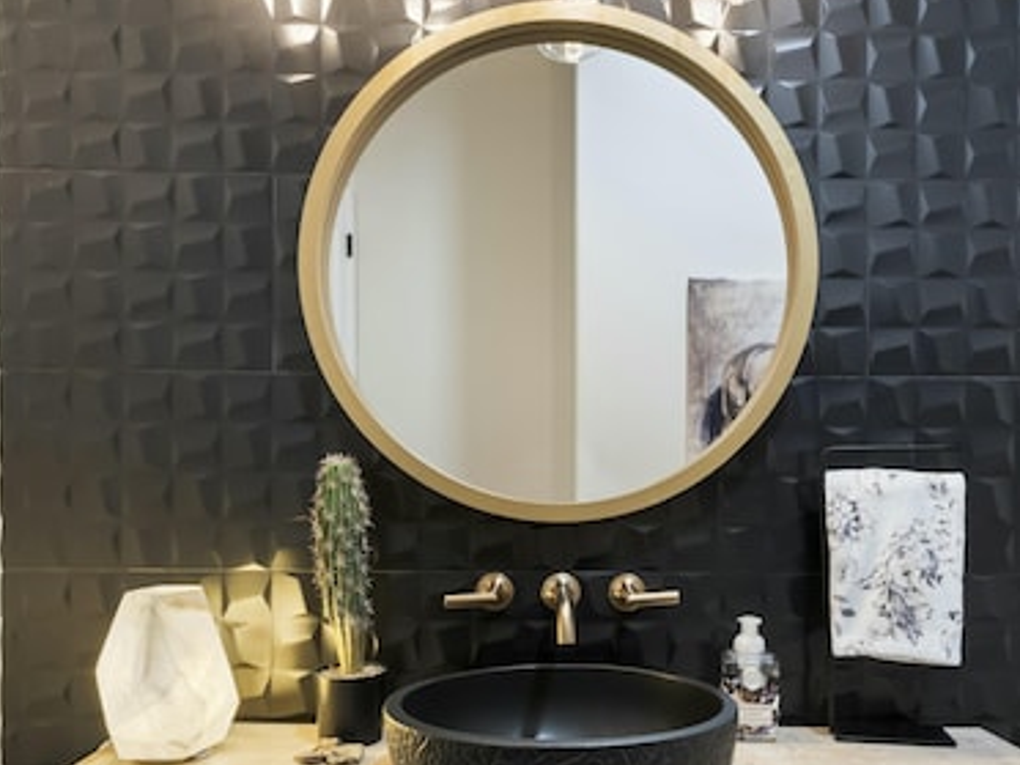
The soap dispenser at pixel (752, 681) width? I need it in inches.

Approx. 3.0 inches

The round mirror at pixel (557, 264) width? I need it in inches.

Approx. 27.4 inches

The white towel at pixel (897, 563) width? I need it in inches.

Approx. 6.8 inches

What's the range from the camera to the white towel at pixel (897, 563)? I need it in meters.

Approx. 1.446 meters

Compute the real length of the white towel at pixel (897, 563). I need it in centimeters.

Approx. 25.2 centimeters

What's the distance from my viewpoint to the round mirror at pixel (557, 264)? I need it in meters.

Approx. 1.477 meters

